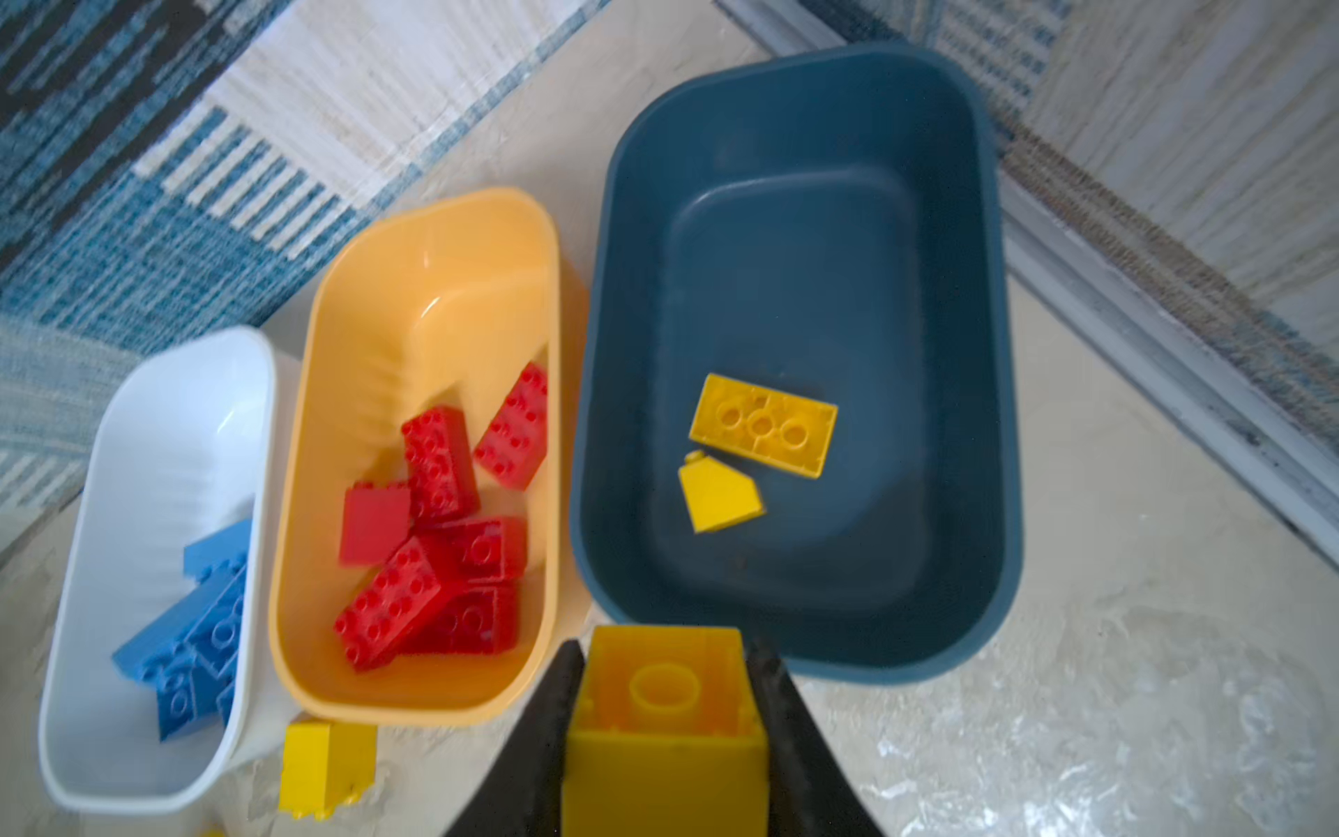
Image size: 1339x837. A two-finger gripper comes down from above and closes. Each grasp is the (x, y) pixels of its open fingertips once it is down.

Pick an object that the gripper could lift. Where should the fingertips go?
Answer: [[691, 386], [841, 487]]

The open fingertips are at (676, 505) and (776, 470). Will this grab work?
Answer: Yes

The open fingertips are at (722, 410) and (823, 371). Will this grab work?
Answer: No

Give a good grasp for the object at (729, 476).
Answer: [[699, 551], [741, 449]]

